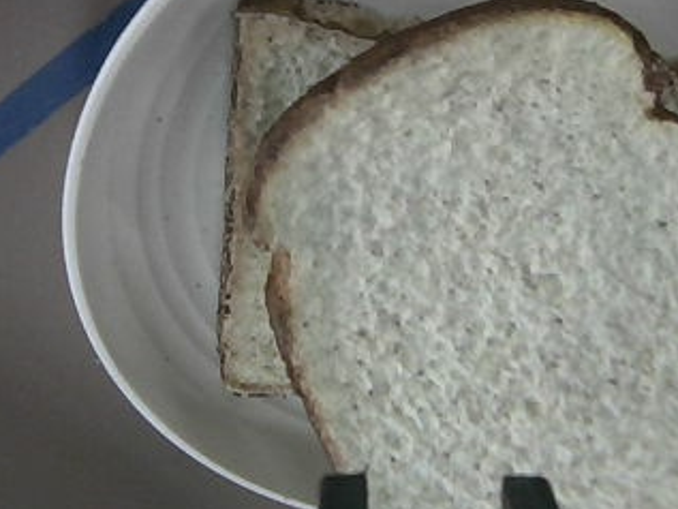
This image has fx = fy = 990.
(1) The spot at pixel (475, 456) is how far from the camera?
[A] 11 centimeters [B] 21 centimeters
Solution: B
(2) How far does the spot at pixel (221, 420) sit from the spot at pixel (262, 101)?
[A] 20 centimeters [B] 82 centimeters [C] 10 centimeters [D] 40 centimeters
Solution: C
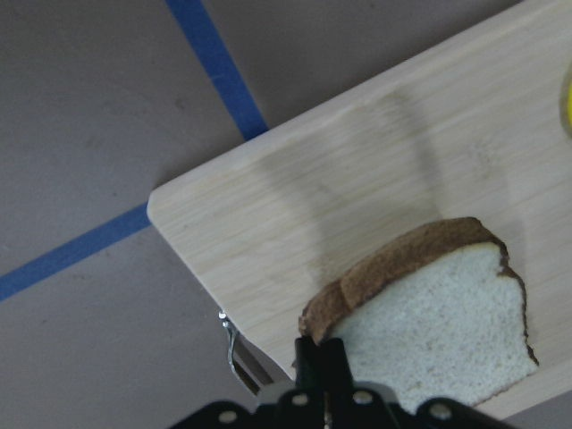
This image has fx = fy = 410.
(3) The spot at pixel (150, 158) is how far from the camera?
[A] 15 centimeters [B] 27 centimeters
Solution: A
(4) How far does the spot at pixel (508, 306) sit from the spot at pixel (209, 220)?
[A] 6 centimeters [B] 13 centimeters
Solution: B
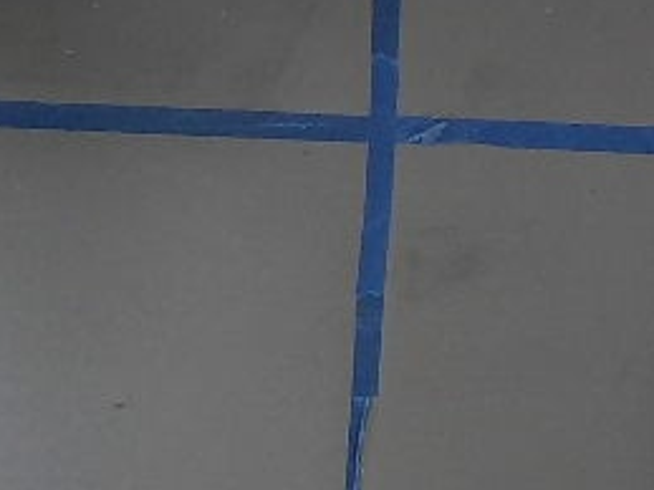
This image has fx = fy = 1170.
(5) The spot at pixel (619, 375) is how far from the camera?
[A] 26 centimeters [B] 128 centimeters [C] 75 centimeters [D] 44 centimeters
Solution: D
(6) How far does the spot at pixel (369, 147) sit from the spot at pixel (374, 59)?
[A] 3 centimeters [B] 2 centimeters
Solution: A
